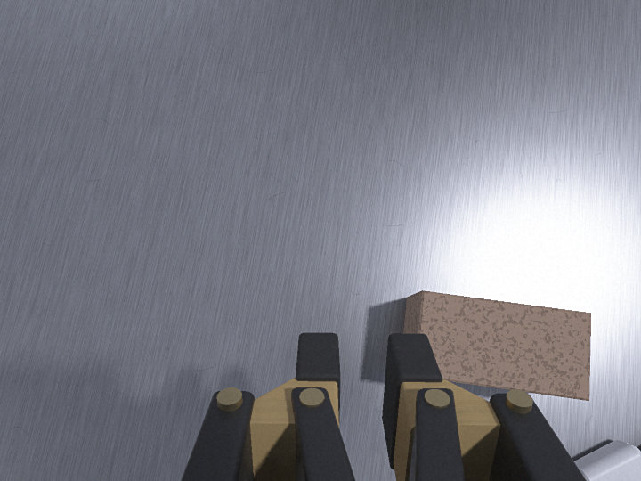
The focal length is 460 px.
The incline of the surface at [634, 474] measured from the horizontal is 0 degrees.
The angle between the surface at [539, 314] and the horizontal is 0 degrees.
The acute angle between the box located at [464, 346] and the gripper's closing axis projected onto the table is 7 degrees.
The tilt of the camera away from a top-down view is 11 degrees.
